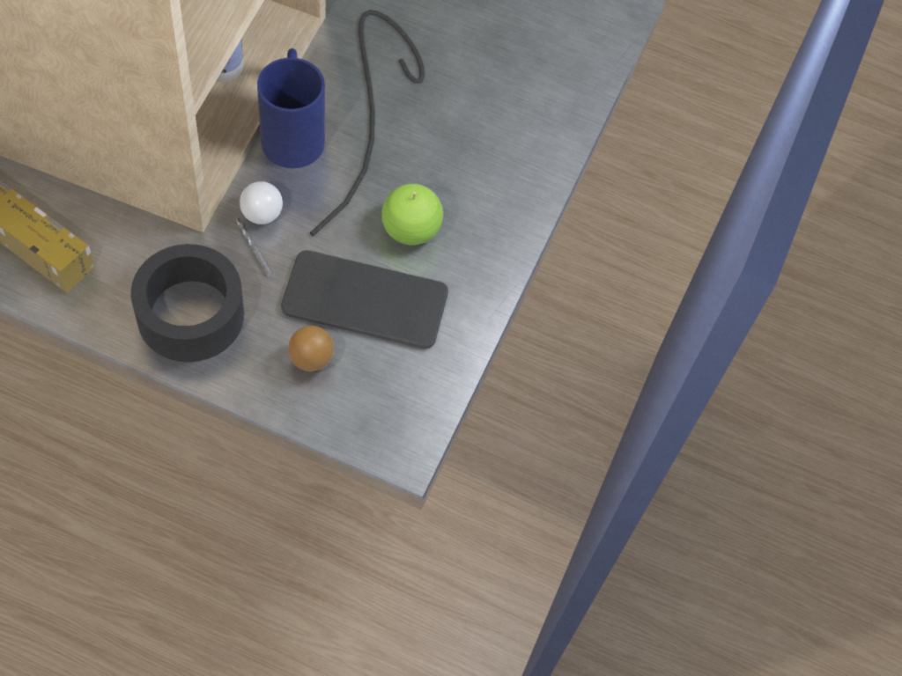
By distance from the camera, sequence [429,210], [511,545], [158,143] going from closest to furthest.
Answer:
1. [158,143]
2. [429,210]
3. [511,545]

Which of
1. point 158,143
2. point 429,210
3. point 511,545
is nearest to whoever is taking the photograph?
point 158,143

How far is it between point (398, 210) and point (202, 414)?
878mm

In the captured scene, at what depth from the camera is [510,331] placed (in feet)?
7.43

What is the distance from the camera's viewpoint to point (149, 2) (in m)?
1.11

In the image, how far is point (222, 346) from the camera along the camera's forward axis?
4.394ft

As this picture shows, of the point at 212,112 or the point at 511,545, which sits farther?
the point at 511,545

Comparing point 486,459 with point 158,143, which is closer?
point 158,143

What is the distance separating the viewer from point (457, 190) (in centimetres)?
145.8

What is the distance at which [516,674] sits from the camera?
6.573 ft

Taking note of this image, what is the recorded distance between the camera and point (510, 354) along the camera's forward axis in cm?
224.5

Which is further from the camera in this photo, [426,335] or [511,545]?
[511,545]

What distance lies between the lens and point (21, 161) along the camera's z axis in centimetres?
142.6

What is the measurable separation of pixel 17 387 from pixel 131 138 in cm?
95.9

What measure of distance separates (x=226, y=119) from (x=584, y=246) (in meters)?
1.01

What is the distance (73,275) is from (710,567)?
1144mm

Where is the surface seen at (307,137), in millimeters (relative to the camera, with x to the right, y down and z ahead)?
(-146, -204, 1414)

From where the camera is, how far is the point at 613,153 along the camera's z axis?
8.029ft

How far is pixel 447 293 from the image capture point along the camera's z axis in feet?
4.56

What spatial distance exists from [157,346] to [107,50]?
11.33 inches

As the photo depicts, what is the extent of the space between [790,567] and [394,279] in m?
1.01

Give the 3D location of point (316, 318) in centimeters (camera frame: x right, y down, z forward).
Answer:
(-13.2, -1.9, 136.5)

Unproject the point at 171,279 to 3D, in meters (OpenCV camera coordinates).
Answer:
(-0.275, -0.058, 1.366)
